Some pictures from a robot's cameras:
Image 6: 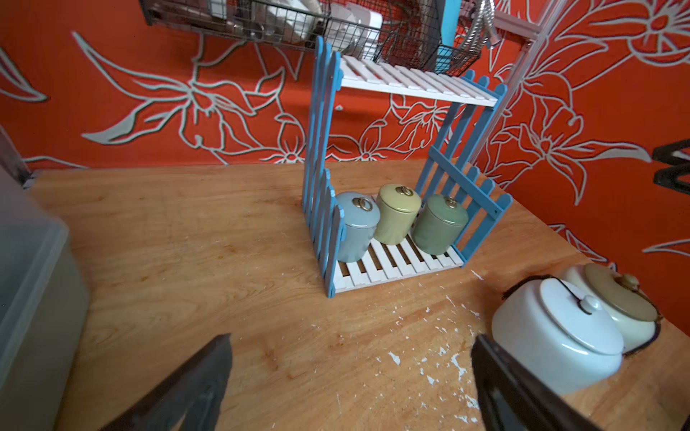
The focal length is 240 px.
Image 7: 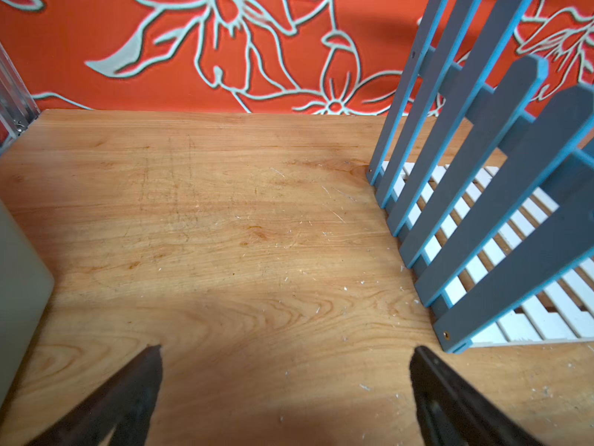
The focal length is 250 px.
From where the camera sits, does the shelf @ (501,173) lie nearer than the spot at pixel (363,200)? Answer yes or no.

Yes

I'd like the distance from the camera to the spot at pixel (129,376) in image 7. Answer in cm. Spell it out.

Eight centimetres

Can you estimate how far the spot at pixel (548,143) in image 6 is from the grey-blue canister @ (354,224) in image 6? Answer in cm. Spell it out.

Seventy-four centimetres

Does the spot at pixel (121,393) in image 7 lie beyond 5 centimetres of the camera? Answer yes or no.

Yes

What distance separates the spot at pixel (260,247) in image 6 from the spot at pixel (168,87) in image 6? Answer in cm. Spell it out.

Thirty-four centimetres

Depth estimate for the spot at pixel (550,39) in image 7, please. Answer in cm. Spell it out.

Forty-six centimetres

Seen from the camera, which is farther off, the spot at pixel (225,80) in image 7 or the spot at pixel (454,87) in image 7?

The spot at pixel (225,80) in image 7

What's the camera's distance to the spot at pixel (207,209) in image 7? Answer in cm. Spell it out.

Twenty-six centimetres

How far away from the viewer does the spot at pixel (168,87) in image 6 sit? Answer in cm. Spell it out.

Forty-five centimetres

